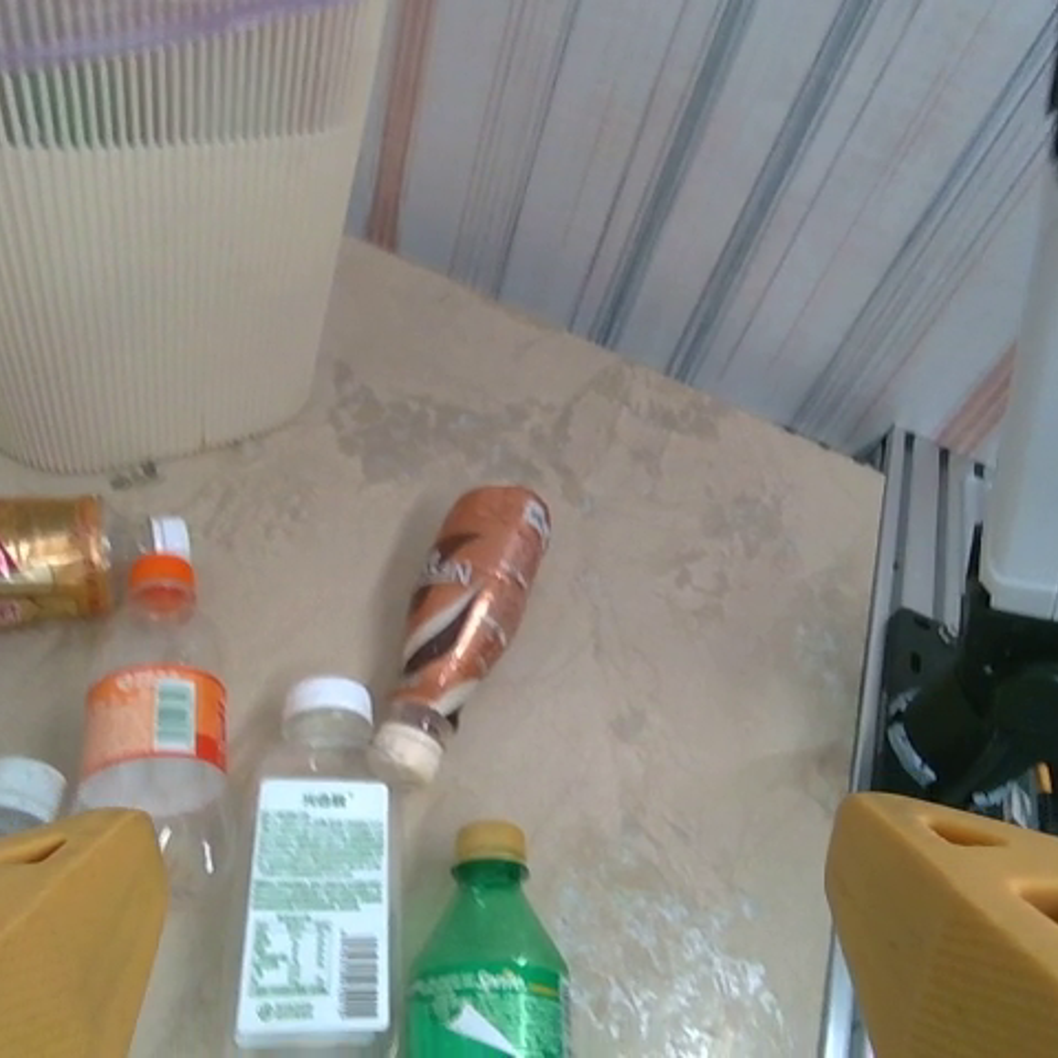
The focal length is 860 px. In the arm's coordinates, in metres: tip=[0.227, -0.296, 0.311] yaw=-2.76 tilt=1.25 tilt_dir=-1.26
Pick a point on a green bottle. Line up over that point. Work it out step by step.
Green bottle: at (492, 970)
Where the gripper would land: below the picture
Error right in the picture ≈ 0.052 m
Error up in the picture ≈ 0.060 m
Picture right, in the arm's axes = (cos(yaw), sin(yaw)) = (cos(-2.76), sin(-2.76)) = (-0.928, -0.372)
Picture up, in the arm's axes = (-sin(yaw), cos(yaw)) = (0.372, -0.928)
Move = error right * picture right + error up * picture up = 0.052 * (-0.928, -0.372) + 0.060 * (0.372, -0.928) = (-0.026, -0.075) m
Goal = tip + move = (0.227, -0.296) + (-0.026, -0.075) = (0.201, -0.371) m
Distance to move = sqrt((-0.026)^2 + (-0.075)^2) = 0.079 m
Already lined up (within 0.02 m)? 0.079 >= 0.02, so no
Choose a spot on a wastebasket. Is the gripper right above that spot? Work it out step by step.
Wastebasket: at (120, 175)
Where the gripper would land: below the picture
Error right in the picture ≈ -0.139 m
Error up in the picture ≈ 0.314 m
Picture right, in the arm's axes = (cos(yaw), sin(yaw)) = (cos(-2.76), sin(-2.76)) = (-0.928, -0.372)
Picture up, in the arm's axes = (-sin(yaw), cos(yaw)) = (0.372, -0.928)
Move = error right * picture right + error up * picture up = -0.139 * (-0.928, -0.372) + 0.314 * (0.372, -0.928) = (0.246, -0.240) m
Goal = tip + move = (0.227, -0.296) + (0.246, -0.240) = (0.473, -0.536) m
Distance to move = sqrt(0.246^2 + (-0.240)^2) = 0.344 m
Lined up (within 0.02 m)? 0.344 >= 0.02, so no
